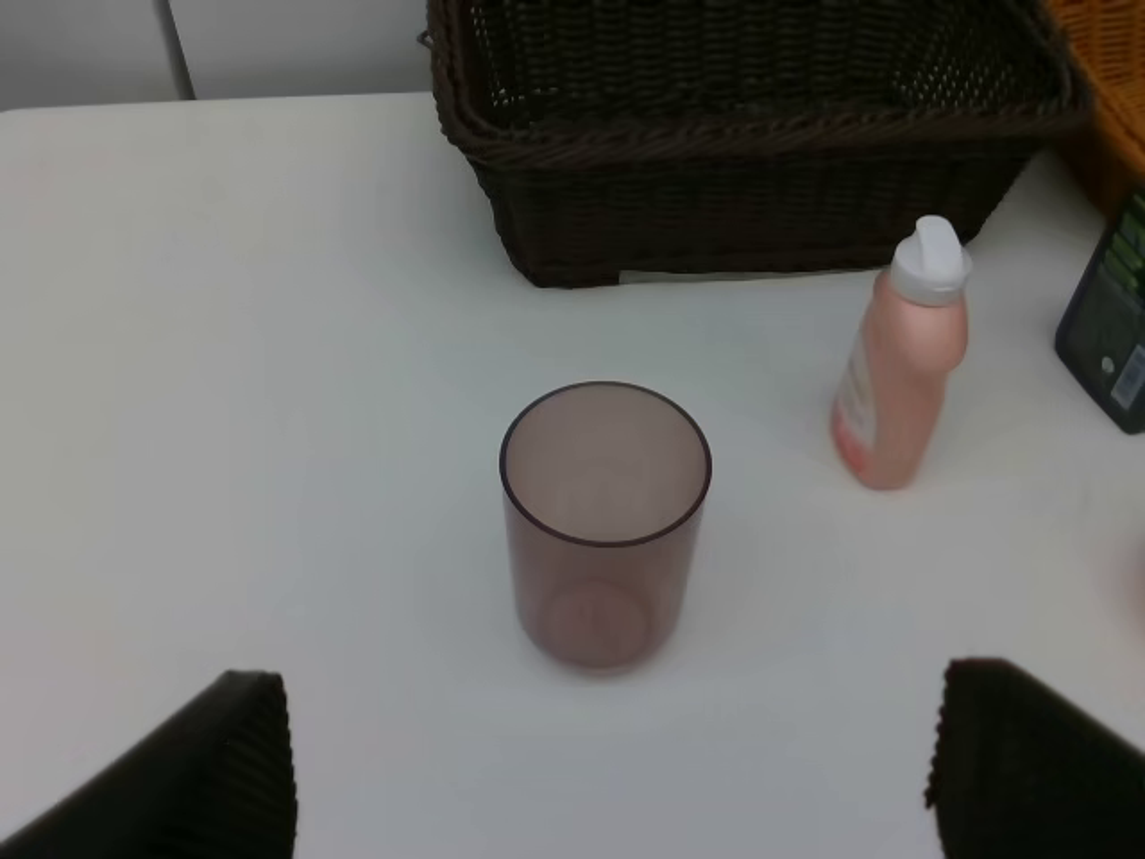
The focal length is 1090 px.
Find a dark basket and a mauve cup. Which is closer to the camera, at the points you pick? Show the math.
Dark basket: at (637, 135), depth ≈ 46.8 cm
Mauve cup: at (605, 464), depth ≈ 39.9 cm
Comparison: 39.9 < 46.8
Closer to the camera: mauve cup
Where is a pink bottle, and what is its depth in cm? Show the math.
Position in the image: (913, 335)
Edges: (859, 336), (952, 368)
Apparent size = √((952 - 859)² + (368 - 336)²) = 98 px
Real size ≈ 4.0 cm
Distance = focal length · real size / apparent size = 1090 · 4.0 / 98 = 44.5 cm
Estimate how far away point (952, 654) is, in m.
0.422
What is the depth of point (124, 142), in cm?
62.0
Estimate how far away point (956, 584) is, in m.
0.443
